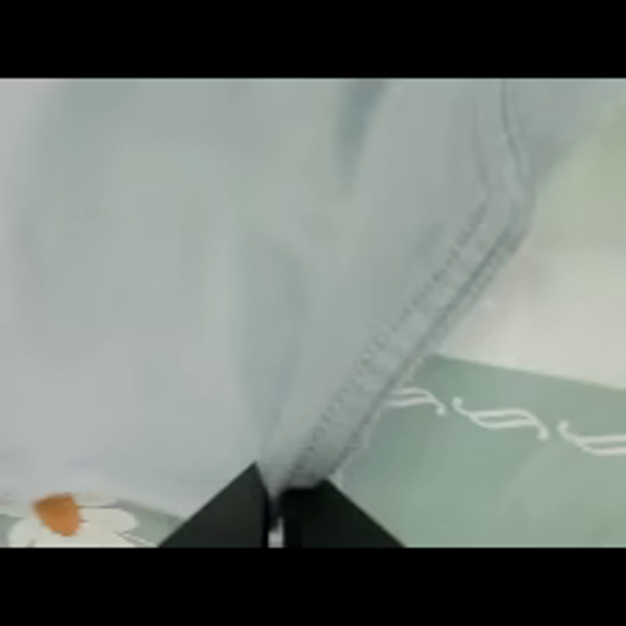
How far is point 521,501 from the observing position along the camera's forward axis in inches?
9.64

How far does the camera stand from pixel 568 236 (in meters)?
0.196

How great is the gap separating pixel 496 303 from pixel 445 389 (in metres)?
0.041

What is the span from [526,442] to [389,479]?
5.9cm

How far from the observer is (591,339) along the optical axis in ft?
0.678

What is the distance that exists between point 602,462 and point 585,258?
0.249ft

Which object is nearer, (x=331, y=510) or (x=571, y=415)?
(x=331, y=510)

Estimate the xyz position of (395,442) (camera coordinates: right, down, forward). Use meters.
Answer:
(0.050, 0.039, 0.261)

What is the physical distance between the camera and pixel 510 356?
22.2 centimetres

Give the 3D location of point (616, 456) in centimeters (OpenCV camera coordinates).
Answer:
(11.8, 3.8, 22.1)

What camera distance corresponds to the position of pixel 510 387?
228mm

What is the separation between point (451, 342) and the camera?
0.230 meters

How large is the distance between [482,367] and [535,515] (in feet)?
0.210

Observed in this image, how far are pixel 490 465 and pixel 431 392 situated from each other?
0.036 metres

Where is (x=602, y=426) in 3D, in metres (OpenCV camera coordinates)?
(0.113, 0.027, 0.219)

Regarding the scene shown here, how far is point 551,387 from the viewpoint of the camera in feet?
0.725

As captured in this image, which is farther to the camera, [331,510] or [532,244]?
[532,244]

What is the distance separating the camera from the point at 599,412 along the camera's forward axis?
217mm

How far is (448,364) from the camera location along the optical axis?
23.5 cm
